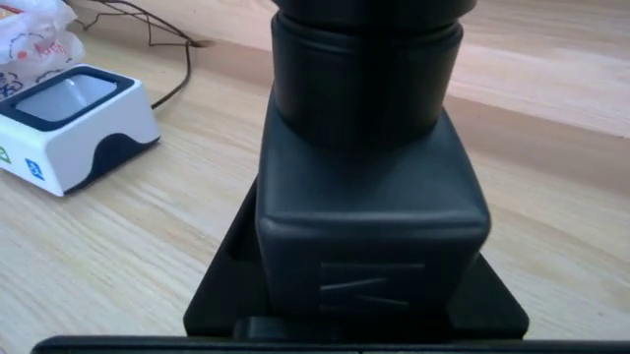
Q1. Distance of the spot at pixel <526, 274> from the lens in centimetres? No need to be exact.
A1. It's 24 centimetres away.

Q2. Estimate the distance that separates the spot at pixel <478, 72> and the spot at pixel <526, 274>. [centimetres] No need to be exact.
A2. About 30 centimetres.

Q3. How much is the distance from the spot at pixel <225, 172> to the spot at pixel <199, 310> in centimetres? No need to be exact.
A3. Straight line: 26 centimetres.

